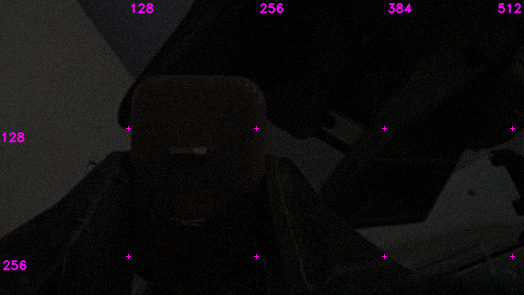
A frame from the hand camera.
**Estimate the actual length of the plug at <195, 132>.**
Best guess, 40 millimeters.

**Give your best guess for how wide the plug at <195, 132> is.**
I'd say 26 millimeters.

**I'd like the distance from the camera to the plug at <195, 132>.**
I'd estimate 132 millimeters.

